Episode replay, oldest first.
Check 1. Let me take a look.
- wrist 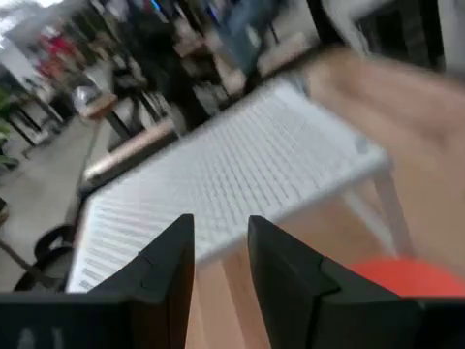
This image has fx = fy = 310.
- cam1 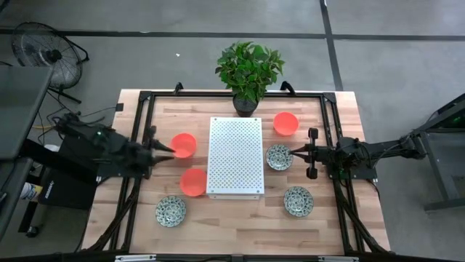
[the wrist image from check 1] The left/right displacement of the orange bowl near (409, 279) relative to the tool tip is 17.0 cm to the right.
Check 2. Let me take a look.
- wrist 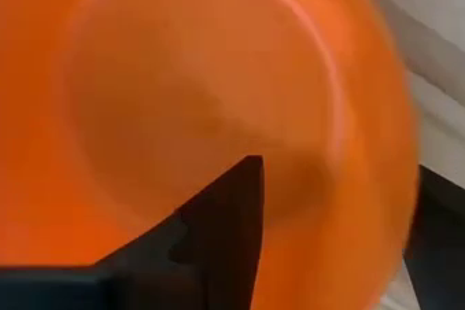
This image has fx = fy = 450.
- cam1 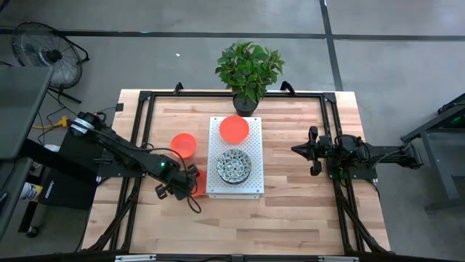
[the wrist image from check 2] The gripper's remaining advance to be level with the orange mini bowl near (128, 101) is 3.1 cm.
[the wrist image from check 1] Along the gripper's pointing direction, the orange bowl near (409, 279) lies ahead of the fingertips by 12.2 cm.
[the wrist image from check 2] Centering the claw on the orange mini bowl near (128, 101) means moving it 6.1 cm to the left and 1.0 cm up.
